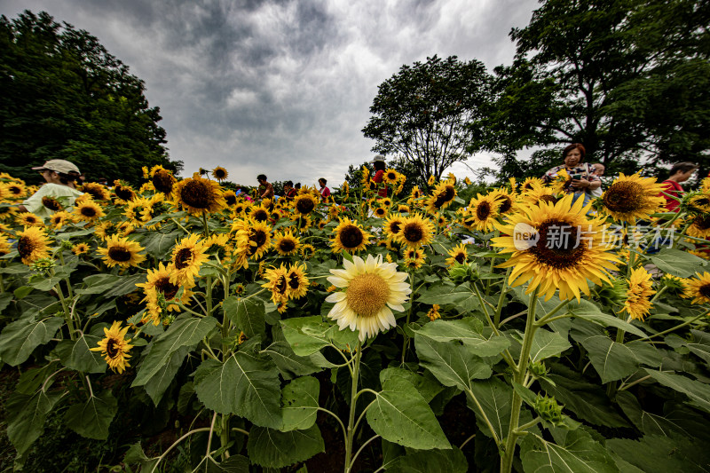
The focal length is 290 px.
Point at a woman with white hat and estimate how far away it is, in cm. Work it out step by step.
Pixel: (53, 189)
Endpoints: (35, 214), (73, 163)
Size in the image = √((73 - 35)² + (214 - 163)²) = 64 px
Physical size ≈ 70.8 cm
Depth = focal length × physical size / size in the image = 290 × 70.8 / 64 = 320.8 cm
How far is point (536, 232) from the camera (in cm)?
111.0
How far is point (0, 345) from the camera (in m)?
1.69
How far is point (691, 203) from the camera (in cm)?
159.5
